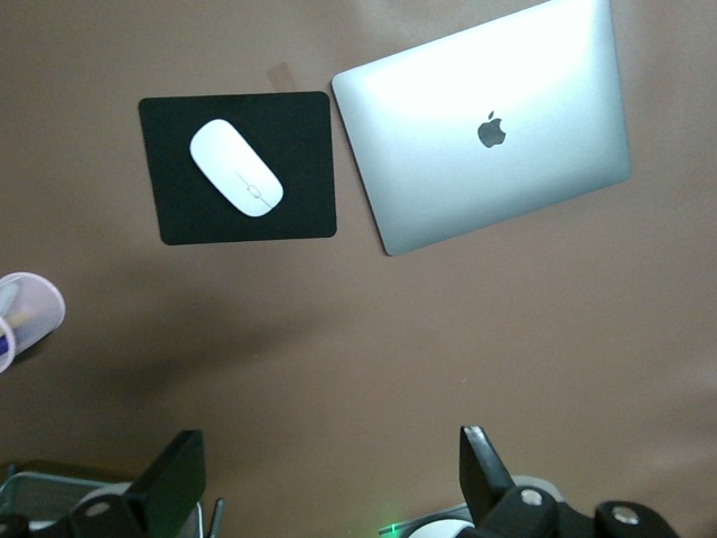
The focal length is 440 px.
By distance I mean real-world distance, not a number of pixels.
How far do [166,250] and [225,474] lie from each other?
1.091 feet

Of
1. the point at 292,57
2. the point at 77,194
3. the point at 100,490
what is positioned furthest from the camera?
the point at 100,490

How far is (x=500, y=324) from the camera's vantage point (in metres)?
0.564

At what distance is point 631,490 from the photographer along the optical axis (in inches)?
26.16

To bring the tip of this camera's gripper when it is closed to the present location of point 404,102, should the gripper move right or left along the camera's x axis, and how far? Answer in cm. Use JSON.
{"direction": "right", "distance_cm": 5.7}

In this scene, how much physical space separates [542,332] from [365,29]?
42.5 centimetres

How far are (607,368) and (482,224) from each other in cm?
28.3

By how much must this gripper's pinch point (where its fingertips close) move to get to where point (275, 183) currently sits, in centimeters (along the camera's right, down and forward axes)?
(-8.6, -16.2, 31.5)

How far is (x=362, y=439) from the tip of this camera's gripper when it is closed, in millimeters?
476

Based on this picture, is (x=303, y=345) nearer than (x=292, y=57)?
No

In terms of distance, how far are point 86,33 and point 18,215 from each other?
216 mm

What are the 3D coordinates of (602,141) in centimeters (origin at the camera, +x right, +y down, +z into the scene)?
(27.5, -15.1, 49.3)

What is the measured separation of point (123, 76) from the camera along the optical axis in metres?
0.451

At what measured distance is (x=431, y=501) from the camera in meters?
0.650

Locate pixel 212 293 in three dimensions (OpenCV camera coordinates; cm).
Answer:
(-18.3, 2.3, 52.9)

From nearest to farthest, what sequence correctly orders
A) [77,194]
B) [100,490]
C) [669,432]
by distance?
1. [77,194]
2. [100,490]
3. [669,432]

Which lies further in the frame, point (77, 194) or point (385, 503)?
point (385, 503)

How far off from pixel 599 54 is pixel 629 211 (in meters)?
0.186

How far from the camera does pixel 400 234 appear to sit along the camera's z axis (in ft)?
1.684

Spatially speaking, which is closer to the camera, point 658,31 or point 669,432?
point 658,31

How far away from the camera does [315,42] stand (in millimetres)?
451

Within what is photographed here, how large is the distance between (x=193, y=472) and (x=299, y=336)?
41.5cm

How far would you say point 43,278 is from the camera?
512 millimetres

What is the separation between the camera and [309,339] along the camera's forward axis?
55.6 cm

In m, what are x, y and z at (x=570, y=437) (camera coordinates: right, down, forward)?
(0.304, 0.238, 0.627)

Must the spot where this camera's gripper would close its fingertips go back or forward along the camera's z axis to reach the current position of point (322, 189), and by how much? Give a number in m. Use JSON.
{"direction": "forward", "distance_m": 0.334}

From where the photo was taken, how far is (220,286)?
0.527 meters
